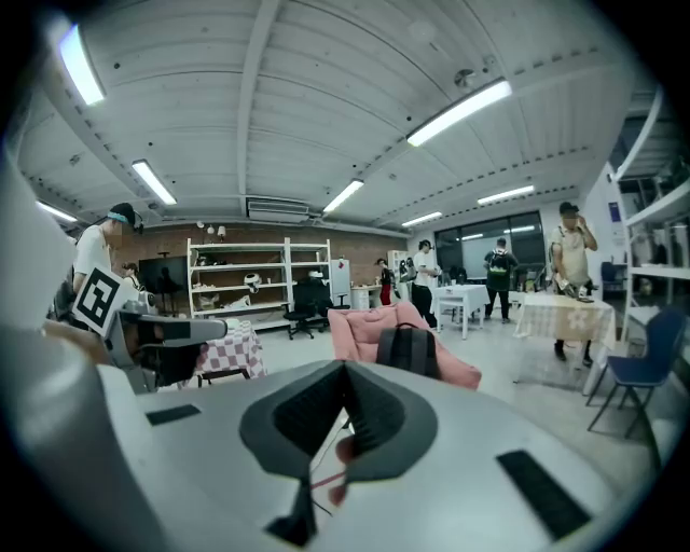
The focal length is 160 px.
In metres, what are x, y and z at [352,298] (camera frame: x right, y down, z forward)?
(0.156, 0.566, 4.535)

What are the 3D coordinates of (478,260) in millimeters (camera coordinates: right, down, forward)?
(3907, -526, 4046)

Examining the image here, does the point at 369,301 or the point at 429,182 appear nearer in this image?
the point at 429,182

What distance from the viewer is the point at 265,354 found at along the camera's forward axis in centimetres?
218.9

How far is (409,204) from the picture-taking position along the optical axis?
3994 millimetres

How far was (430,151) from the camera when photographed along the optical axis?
1.955 metres

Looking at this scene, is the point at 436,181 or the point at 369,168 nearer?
the point at 369,168

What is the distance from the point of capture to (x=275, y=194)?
3047mm

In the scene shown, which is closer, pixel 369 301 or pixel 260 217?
pixel 260 217

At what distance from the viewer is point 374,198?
3.665 m

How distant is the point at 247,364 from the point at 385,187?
3684mm

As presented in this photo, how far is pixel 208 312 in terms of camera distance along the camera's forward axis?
2.533 metres

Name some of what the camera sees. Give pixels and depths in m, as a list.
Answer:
- backpack (408, 349): 0.747 m

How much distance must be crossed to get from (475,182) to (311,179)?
10.980ft

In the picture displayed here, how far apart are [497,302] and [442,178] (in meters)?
3.515

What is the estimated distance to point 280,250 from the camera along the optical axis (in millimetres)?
3730

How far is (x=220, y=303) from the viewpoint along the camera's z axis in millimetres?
3001

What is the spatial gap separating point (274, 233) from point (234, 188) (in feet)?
4.832
